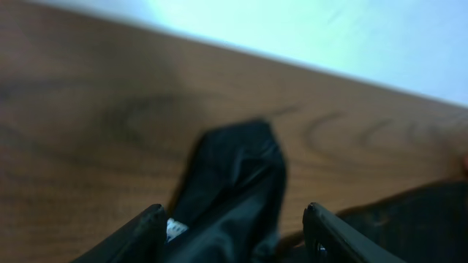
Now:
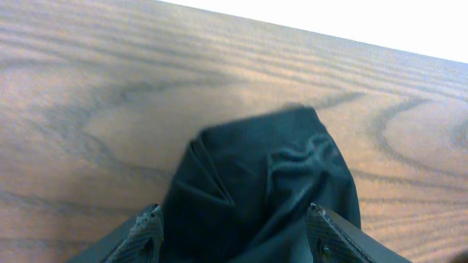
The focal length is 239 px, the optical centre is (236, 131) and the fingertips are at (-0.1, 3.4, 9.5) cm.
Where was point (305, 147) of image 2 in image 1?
[261, 146]
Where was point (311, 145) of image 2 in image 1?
[265, 145]
